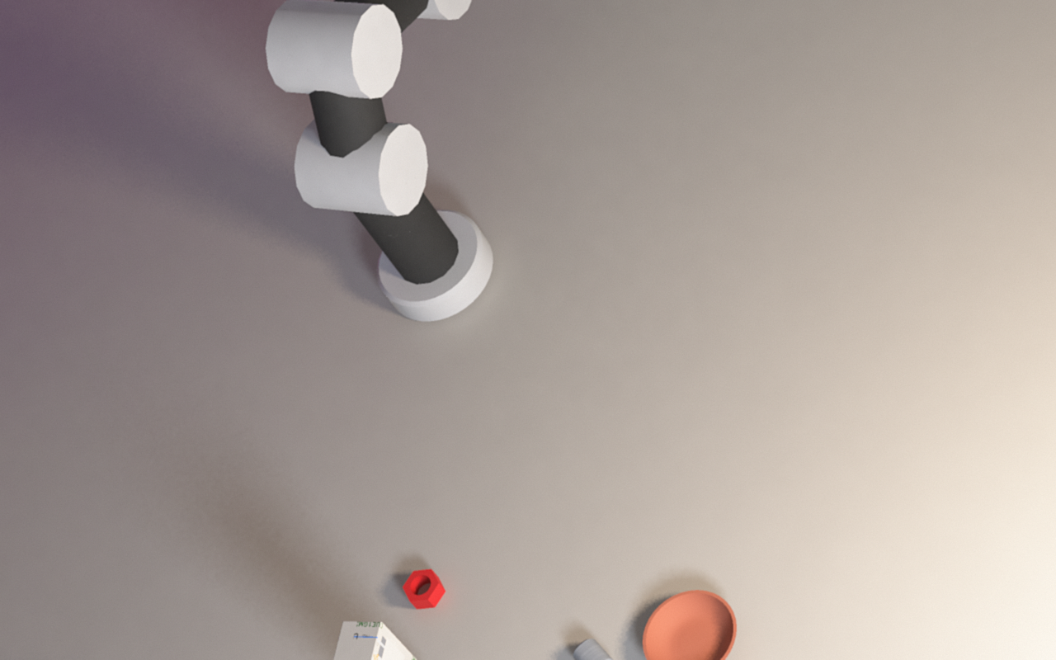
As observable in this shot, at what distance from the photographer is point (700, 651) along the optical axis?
2.651 meters

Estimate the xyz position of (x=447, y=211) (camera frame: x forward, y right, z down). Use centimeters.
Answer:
(299.0, -8.0, -11.8)

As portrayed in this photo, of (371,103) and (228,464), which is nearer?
(371,103)

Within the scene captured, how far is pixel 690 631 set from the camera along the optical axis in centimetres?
266.5

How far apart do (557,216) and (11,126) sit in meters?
0.717

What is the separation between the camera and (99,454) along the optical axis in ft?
9.979

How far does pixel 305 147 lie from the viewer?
2827 millimetres

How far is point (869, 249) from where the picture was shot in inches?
110.83

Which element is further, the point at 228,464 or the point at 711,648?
the point at 228,464

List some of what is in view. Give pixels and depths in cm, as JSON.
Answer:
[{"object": "bowl", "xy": [690, 628], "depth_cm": 266.7}]

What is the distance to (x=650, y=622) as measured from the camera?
2666 mm

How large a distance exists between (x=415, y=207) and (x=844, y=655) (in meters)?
0.619

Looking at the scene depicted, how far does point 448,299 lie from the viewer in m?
2.938

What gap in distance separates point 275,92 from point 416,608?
687 millimetres

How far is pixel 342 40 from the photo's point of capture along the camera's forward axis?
2.730 meters

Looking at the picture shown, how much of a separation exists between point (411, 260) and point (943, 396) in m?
0.549

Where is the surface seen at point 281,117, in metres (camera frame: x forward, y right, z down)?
(3.194, -0.263, -0.226)

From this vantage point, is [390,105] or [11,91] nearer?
[390,105]
